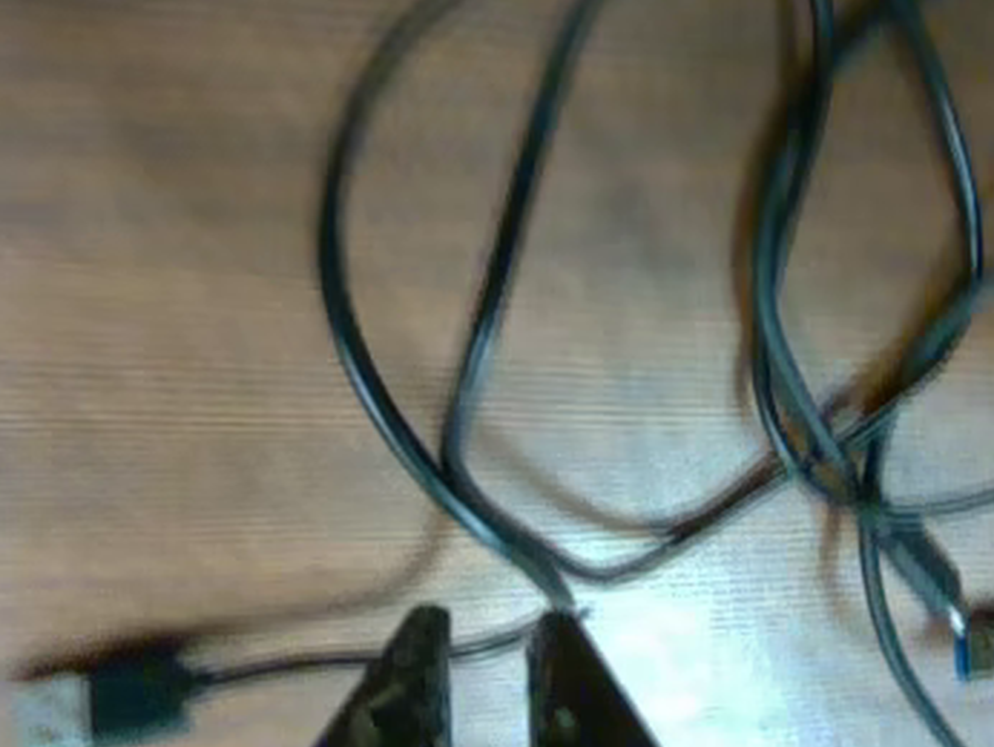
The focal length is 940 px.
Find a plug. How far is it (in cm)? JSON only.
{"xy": [93, 711], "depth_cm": 16.1}
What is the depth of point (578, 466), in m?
0.18
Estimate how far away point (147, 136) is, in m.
0.14
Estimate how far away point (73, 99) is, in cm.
13.8
